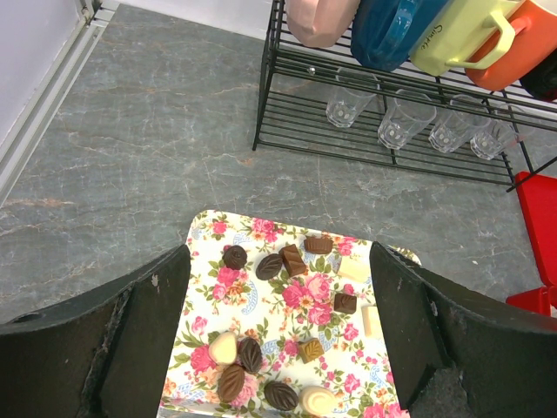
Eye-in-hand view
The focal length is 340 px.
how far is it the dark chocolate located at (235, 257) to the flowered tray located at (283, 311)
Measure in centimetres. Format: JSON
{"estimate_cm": 8.2}

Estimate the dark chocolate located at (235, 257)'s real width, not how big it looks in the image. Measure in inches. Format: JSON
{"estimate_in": 1.1}

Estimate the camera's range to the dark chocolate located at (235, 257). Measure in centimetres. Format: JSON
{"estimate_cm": 39.6}

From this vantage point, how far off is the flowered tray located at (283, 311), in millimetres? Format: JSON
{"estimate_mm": 388}

